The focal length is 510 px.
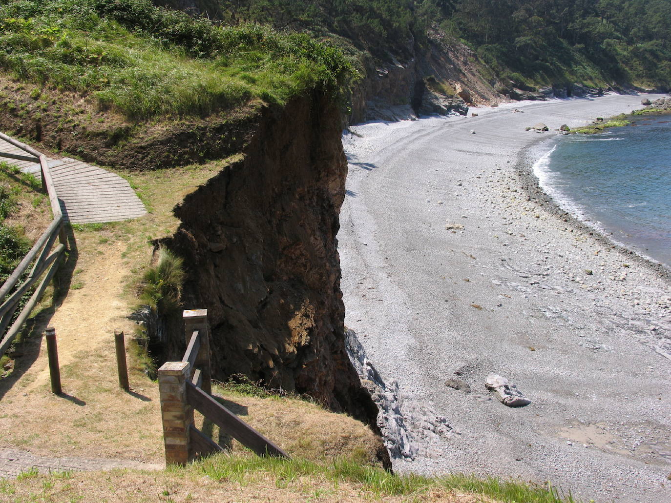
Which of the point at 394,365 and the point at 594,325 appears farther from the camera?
the point at 594,325

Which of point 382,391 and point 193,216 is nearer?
point 193,216

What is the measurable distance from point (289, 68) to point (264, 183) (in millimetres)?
3970

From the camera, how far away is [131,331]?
7.11 m

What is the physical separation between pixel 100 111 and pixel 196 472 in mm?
11259

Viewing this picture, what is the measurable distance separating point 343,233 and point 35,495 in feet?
68.7

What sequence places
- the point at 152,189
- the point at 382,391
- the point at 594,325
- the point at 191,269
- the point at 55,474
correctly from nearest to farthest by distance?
1. the point at 55,474
2. the point at 191,269
3. the point at 152,189
4. the point at 382,391
5. the point at 594,325

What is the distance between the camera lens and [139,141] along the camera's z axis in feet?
40.8

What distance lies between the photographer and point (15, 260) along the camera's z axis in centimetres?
843

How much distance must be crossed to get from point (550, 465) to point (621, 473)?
158 cm

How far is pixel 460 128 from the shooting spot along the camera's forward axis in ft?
180

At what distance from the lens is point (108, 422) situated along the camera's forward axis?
18.7 ft

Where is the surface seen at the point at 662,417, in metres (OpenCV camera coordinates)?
(9.02, 4.59, 13.94)

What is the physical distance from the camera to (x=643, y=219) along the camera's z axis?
97.8ft

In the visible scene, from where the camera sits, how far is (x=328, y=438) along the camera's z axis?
6332 mm

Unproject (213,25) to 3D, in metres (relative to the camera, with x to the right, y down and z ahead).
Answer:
(-4.17, -7.71, 17.25)

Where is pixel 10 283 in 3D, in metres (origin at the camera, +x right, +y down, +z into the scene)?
(-4.38, 0.43, 6.81)

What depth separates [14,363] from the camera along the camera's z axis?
656 cm

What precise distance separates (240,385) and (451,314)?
1239cm

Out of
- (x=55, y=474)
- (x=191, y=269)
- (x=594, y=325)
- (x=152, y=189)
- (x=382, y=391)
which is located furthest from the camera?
(x=594, y=325)

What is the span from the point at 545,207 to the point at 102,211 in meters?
27.8

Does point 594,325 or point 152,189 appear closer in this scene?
point 152,189

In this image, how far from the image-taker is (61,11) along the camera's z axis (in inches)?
667
